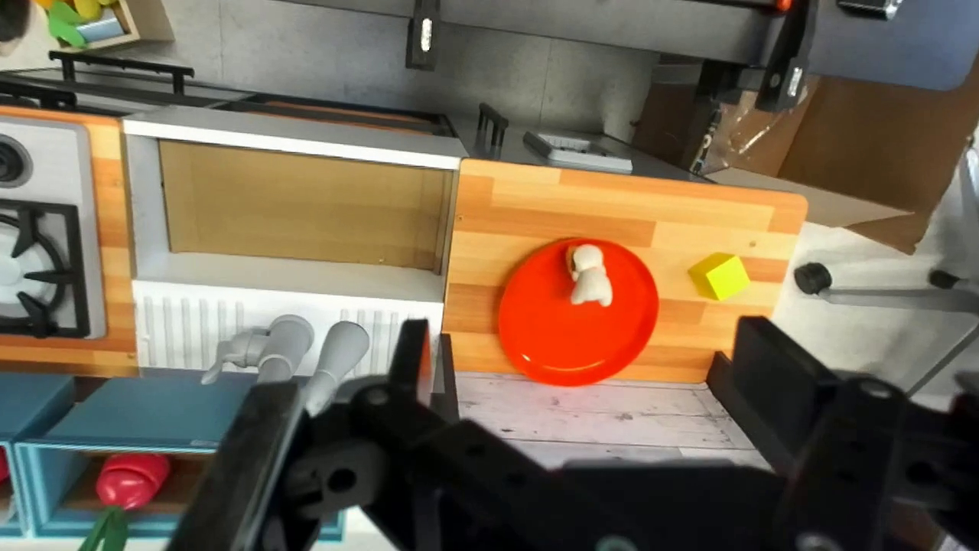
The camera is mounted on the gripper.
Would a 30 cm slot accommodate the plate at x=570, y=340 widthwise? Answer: yes
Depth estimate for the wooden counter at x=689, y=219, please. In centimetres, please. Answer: 65.0 cm
